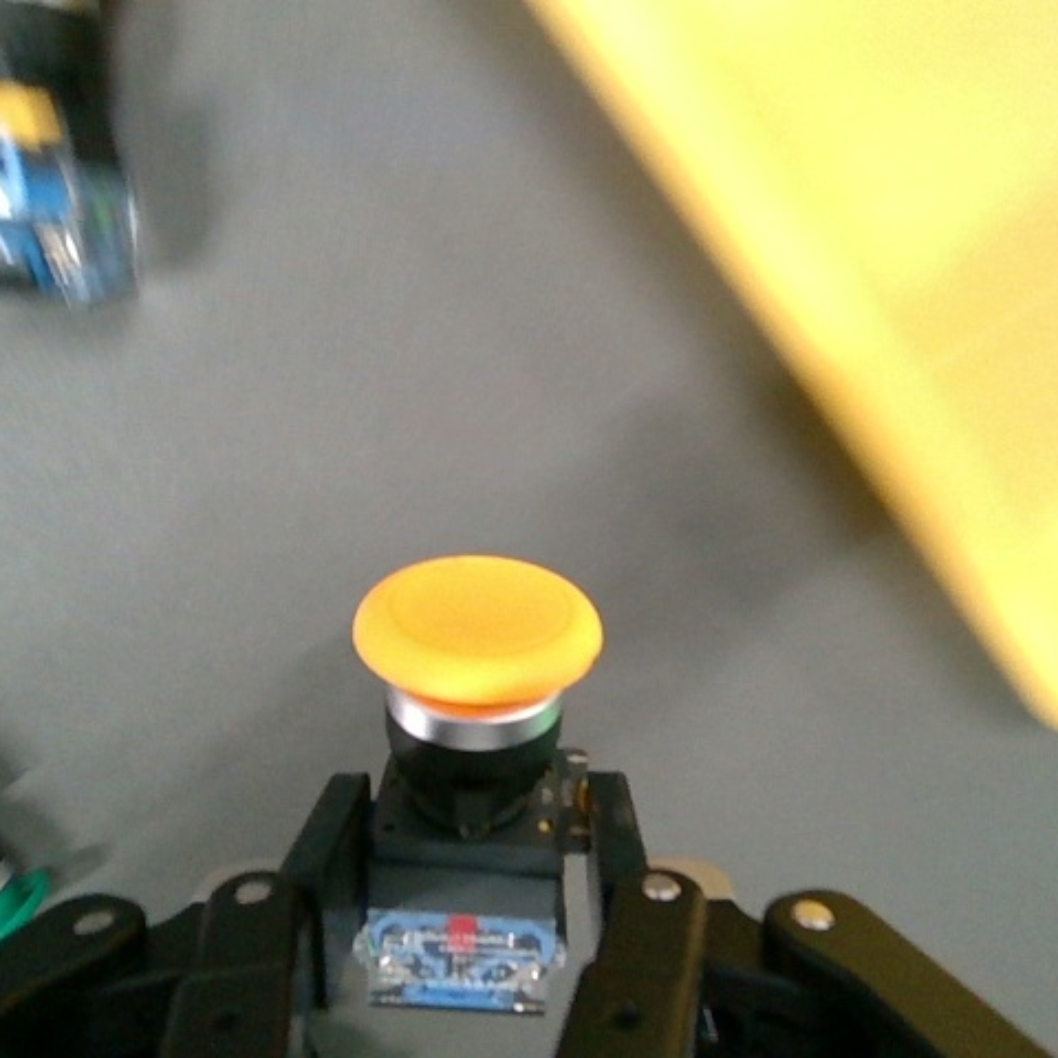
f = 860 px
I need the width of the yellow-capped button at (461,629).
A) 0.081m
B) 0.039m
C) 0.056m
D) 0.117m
B
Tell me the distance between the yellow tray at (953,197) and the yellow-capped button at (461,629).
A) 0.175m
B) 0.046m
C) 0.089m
A
